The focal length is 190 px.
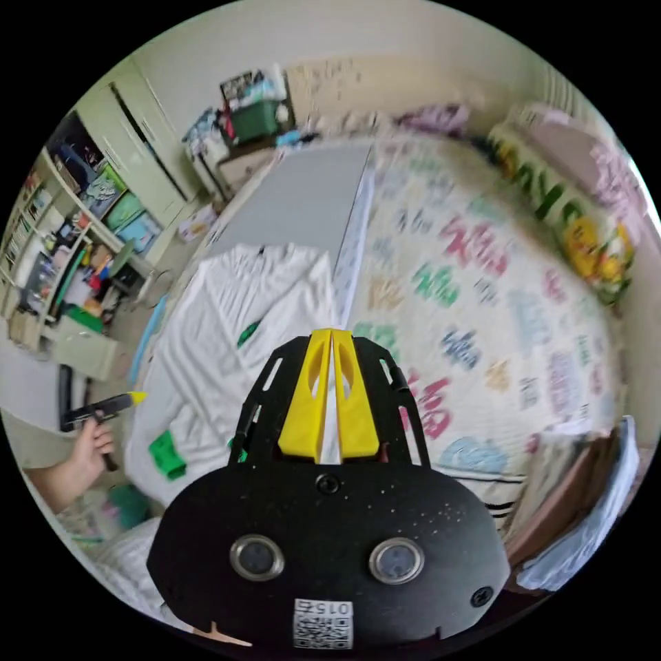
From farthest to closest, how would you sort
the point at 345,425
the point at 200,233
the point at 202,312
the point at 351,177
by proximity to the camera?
the point at 200,233 > the point at 351,177 > the point at 202,312 > the point at 345,425

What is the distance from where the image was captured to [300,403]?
7.3 cm

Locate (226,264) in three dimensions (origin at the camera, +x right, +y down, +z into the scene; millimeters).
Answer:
(-284, -200, 474)

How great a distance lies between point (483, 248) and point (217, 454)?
2.554 ft

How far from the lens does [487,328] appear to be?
0.324 meters

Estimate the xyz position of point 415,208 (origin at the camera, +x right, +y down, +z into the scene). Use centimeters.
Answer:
(25.5, -37.6, 46.6)

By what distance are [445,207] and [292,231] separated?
1.547 feet

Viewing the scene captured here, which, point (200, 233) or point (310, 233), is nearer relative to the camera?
point (310, 233)

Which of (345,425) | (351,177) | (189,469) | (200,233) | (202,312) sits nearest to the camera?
(345,425)

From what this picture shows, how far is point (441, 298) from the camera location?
0.361 metres

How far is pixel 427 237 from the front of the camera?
42.1 cm

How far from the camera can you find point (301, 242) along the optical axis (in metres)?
0.461

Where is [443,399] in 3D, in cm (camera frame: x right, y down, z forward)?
(20.1, 11.1, 29.8)

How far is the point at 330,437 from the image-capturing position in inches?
12.09

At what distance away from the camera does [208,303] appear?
1.417 ft

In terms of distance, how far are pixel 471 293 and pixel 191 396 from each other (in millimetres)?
645

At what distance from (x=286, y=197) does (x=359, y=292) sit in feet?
1.538

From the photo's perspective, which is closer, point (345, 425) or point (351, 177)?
point (345, 425)

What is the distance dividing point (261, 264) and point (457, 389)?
51.0 cm

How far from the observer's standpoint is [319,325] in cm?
37.3

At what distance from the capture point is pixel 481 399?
284 mm

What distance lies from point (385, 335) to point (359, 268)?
0.546 feet

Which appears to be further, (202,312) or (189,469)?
(202,312)
